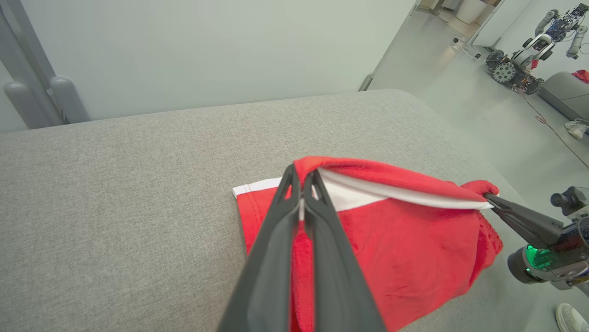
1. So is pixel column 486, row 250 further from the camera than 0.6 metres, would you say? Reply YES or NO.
NO
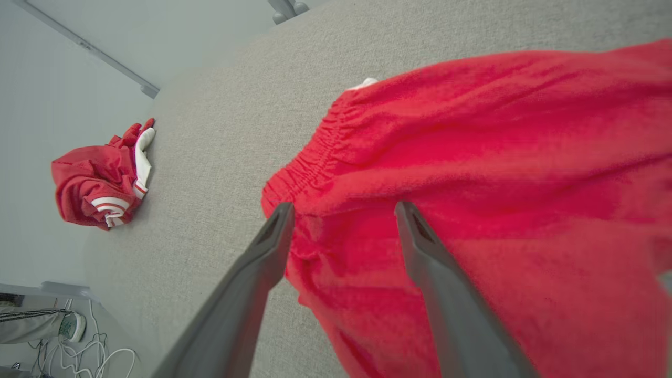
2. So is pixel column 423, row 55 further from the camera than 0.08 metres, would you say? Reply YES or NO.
YES
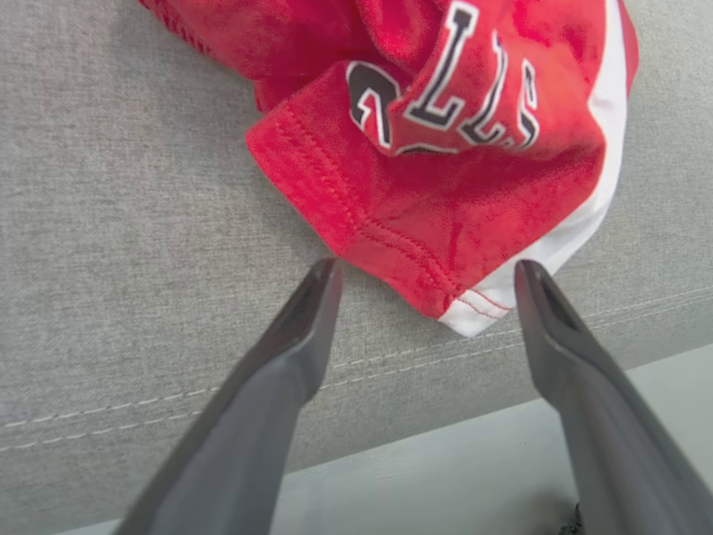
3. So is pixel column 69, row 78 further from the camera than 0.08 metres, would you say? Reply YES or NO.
YES
